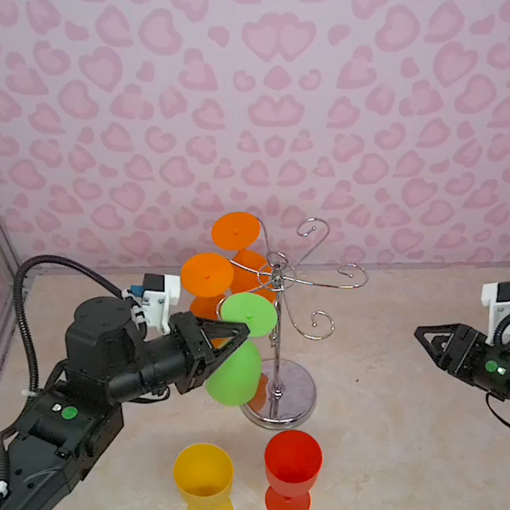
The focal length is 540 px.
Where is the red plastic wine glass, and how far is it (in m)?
(292, 460), 0.764 m
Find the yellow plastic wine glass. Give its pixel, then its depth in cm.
(202, 471), 80.4 cm
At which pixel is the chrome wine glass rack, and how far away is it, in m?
(285, 396), 1.042 m
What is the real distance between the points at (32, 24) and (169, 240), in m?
0.484
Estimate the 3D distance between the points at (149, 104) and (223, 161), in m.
0.175
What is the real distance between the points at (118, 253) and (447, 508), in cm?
84.5
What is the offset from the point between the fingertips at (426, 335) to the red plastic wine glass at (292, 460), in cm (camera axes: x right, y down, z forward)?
-20.0, 17.8, -2.9
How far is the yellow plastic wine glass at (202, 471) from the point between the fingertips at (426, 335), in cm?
39.0
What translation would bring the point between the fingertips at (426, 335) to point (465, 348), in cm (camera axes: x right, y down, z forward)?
1.5, 1.4, -10.5
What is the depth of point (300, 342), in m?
1.098
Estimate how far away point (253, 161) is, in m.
1.059
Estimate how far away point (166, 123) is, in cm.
99.5
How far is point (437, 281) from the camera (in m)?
1.218
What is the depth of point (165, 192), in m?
1.109
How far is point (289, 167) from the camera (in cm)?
106.6
